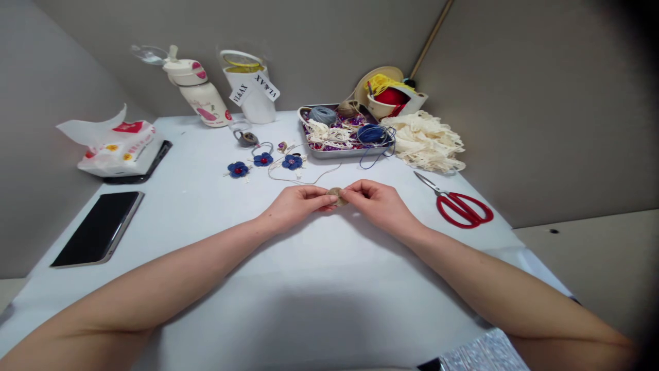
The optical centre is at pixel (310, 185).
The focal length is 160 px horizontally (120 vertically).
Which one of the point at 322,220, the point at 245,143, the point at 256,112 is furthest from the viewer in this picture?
the point at 256,112

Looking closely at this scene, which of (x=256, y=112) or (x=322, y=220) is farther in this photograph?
(x=256, y=112)

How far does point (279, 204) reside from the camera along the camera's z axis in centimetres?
23.1

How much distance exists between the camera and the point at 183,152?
40.7cm

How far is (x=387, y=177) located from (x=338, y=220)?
0.176m

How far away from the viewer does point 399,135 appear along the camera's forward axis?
395mm

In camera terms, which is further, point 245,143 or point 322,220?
point 245,143

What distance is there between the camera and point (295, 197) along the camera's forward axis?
23.9cm

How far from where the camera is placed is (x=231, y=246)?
0.667ft

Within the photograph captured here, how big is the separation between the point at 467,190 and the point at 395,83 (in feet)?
1.343

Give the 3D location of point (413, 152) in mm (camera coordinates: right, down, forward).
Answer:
(236, -101, 367)

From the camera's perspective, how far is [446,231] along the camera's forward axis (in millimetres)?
286

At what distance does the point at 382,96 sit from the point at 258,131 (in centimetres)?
37.2

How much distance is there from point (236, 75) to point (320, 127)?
0.802ft

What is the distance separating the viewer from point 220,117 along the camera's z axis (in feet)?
1.464

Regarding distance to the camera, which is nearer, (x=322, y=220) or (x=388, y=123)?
(x=322, y=220)

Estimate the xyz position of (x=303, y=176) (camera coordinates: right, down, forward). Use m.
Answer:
(-0.014, -0.026, 0.355)

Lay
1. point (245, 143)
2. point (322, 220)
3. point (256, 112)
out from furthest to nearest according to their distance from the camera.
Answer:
1. point (256, 112)
2. point (245, 143)
3. point (322, 220)

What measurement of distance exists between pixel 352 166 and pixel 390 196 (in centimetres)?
17.1

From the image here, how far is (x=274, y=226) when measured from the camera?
0.717ft

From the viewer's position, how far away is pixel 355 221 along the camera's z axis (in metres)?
0.288

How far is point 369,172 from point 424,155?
0.130 meters

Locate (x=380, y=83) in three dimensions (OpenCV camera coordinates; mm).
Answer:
(195, -376, 440)
